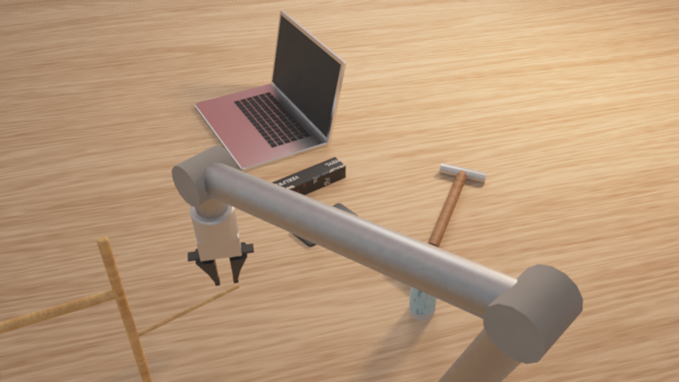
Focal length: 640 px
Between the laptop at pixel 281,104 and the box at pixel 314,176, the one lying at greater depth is the laptop.
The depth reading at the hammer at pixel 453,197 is 1.44 meters.
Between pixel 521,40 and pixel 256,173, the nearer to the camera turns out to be pixel 256,173.
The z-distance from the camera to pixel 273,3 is 2.39 meters.
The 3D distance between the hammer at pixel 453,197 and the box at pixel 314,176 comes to 0.32 meters.
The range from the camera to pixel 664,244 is 1.36 meters.
